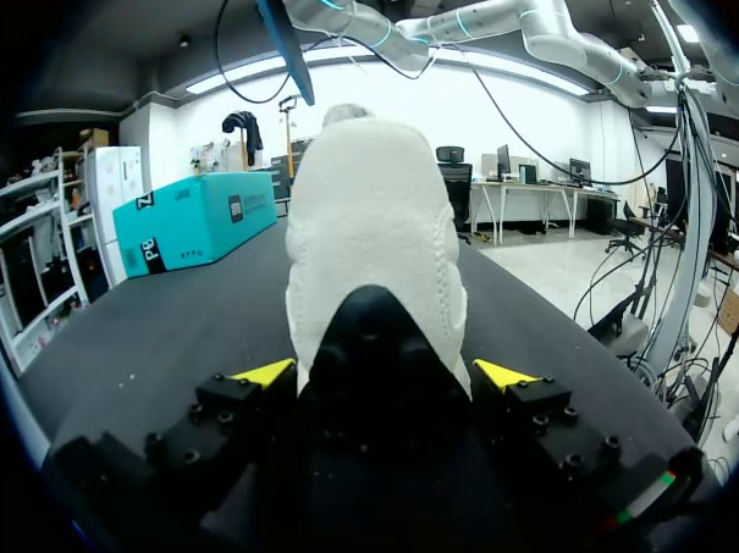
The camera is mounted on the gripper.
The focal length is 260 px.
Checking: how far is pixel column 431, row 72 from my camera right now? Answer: It's about 2498mm away.
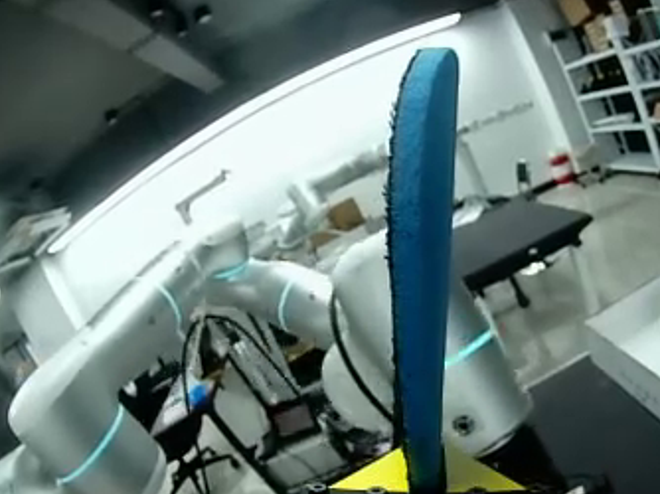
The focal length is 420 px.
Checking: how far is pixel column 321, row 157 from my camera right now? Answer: It's about 4805mm away.
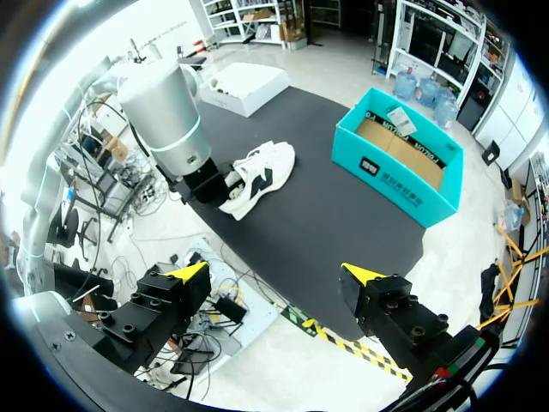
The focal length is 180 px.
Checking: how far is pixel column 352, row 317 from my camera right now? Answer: It's about 380mm away.
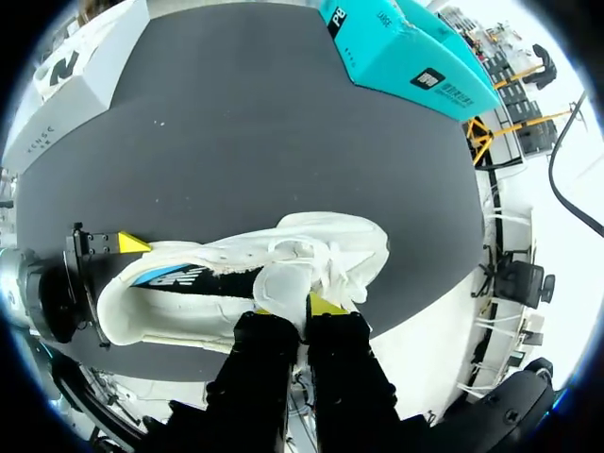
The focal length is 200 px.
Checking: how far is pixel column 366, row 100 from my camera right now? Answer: It's about 278mm away.
